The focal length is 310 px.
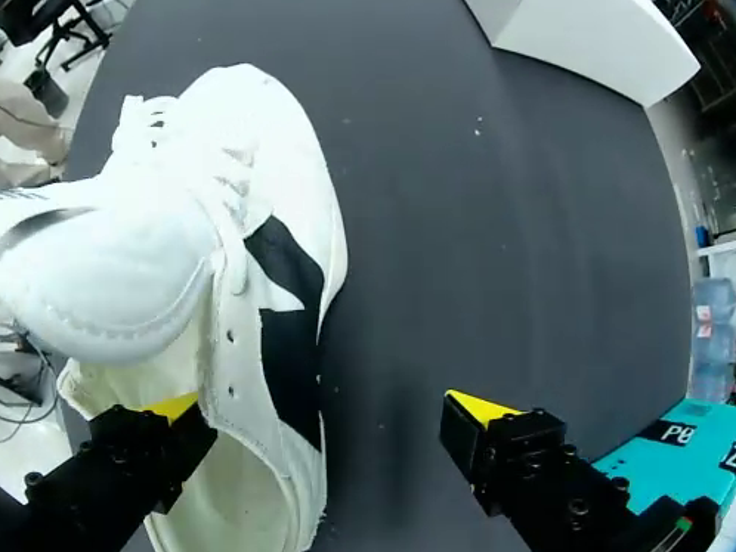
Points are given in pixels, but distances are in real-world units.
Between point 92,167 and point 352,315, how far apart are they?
0.24 meters

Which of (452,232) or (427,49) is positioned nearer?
(452,232)

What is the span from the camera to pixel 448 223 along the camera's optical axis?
0.651 feet

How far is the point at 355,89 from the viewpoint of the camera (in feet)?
0.67

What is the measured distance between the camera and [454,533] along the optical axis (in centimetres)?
17.5

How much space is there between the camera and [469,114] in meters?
0.21

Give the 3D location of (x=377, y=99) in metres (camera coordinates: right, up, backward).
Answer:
(0.010, 0.129, -0.204)

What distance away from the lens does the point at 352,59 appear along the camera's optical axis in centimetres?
20.7

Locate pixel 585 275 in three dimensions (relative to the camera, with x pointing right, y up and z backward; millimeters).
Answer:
(181, 2, -213)

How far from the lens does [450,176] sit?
0.20 m

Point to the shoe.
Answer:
[226, 309]

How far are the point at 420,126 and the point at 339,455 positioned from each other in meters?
0.23

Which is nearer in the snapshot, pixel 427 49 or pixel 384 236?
pixel 384 236

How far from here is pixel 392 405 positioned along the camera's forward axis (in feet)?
0.59

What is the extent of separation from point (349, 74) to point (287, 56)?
54 millimetres

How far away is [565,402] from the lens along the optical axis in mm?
199

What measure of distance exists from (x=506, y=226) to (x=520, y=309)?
0.06m
